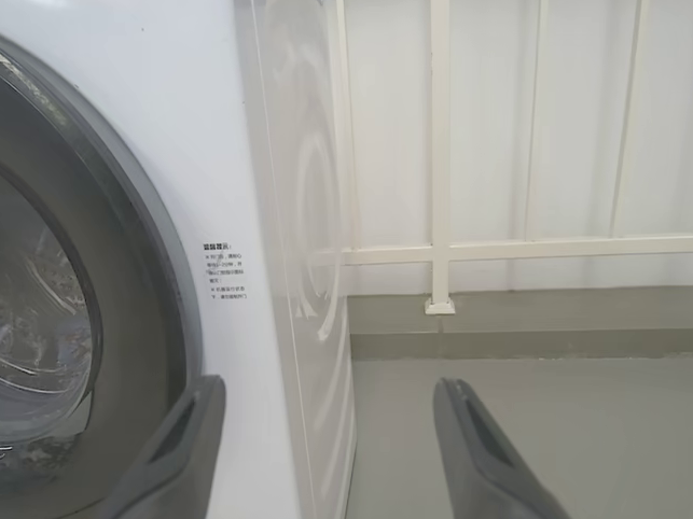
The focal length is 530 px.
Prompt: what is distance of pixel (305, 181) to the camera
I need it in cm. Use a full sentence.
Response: Pixel (305, 181) has a depth from the camera of 52.7 cm.

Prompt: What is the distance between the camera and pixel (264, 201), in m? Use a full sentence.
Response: The z-distance from the camera to pixel (264, 201) is 0.404 m.

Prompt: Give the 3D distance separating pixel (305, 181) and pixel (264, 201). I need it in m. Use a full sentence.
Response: Measured point to point, pixel (305, 181) and pixel (264, 201) are 0.129 m apart.

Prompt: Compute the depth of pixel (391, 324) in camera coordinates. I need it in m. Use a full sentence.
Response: Pixel (391, 324) is at a depth of 1.284 m.

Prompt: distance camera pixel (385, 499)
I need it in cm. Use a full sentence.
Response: The range from the camera to pixel (385, 499) is 79.8 cm.

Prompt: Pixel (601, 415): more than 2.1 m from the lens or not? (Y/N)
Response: N

